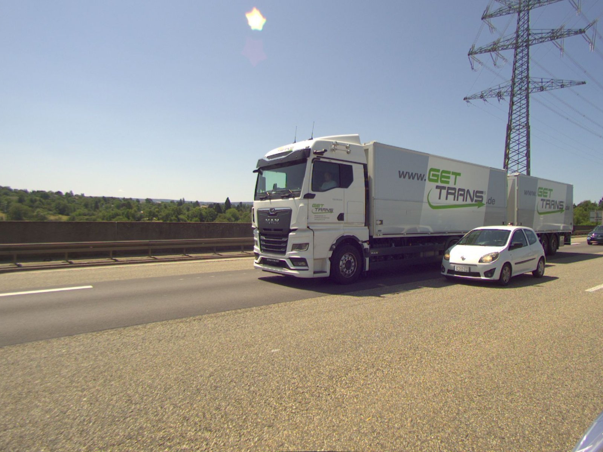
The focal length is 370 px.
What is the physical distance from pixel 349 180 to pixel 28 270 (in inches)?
390

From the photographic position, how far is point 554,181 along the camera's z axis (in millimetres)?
17730

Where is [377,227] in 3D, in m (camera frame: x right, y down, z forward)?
(2.04, 0.04, 9.90)

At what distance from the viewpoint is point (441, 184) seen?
11898mm

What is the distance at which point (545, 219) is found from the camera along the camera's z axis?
673 inches

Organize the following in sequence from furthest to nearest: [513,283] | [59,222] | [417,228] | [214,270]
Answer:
[59,222], [214,270], [417,228], [513,283]

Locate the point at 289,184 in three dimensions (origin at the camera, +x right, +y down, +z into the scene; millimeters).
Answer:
(-336, -1201, 11113)

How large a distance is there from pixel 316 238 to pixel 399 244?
13.8ft

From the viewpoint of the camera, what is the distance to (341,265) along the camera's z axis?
359 inches

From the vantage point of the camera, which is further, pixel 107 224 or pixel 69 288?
pixel 107 224

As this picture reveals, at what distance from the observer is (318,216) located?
8.90 m

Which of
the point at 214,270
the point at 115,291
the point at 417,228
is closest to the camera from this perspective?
the point at 115,291

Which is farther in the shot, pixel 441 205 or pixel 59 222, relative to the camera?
pixel 59 222

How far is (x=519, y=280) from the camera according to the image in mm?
9745

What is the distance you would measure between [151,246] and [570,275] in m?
13.9

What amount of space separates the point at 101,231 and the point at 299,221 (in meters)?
9.34

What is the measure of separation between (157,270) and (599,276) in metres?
13.0

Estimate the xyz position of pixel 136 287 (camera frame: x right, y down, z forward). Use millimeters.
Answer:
(-3700, 1334, 8624)

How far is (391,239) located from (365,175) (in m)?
2.66

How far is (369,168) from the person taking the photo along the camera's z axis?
32.9ft

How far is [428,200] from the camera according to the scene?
11.3 m

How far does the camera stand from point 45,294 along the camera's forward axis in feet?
26.1
